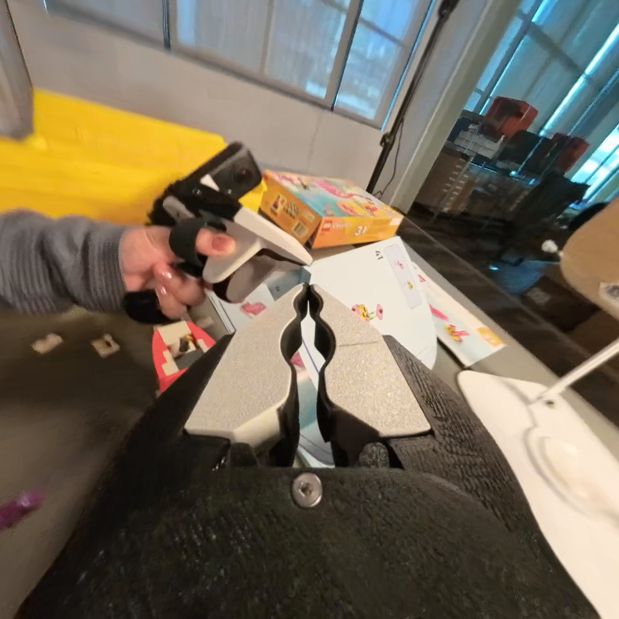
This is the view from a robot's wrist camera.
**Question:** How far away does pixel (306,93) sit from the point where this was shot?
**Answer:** 2.59 metres

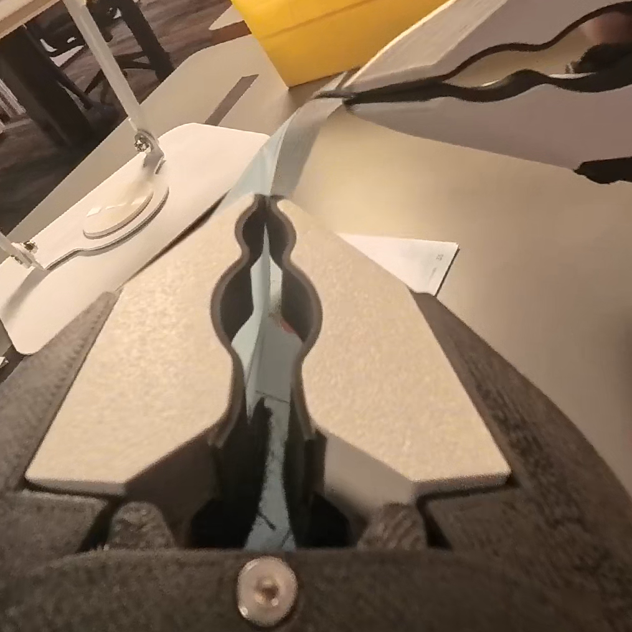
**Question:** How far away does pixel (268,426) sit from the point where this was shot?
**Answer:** 0.20 metres

